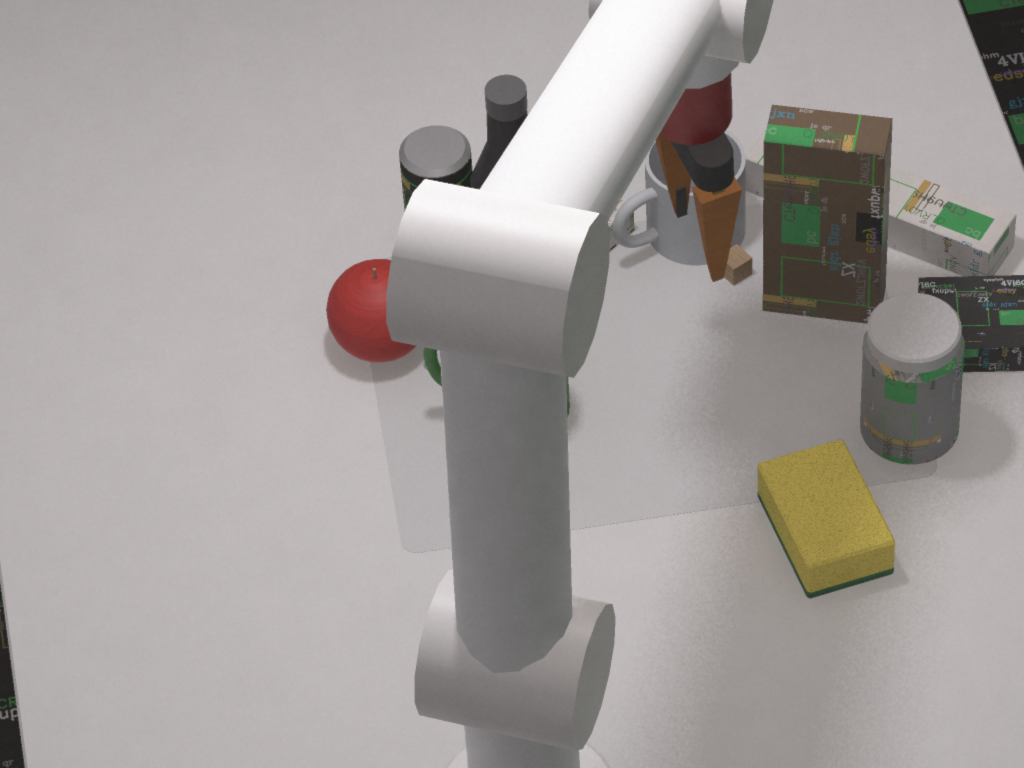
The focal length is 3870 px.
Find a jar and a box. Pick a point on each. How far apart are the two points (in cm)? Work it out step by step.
Jar: at (912, 379), depth ≈ 273.0 cm
Box: at (825, 213), depth ≈ 281.3 cm
Gap in the image plane ≈ 13.2 cm
Depth gap = 281.3 − 273.0 = 8.3 cm
Total distance = √(gap in the image plane² + depth gap²) = √(13.2² + 8.3²) = 15.6 cm
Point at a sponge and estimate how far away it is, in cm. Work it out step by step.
Pixel: (825, 518)
Opposite edges: (794, 452), (858, 583)
Apparent size = √((858 − 794)² + (583 − 452)²) = 146 px
Physical size ≈ 10.7 cm
Distance = focal length × physical size / apparent size = 3870 × 10.7 / 146 = 283.6 cm
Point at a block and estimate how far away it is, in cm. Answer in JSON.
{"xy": [738, 265], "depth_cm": 291.5}
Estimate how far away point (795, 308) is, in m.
2.899
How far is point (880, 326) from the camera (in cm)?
273.9
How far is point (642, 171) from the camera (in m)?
3.009
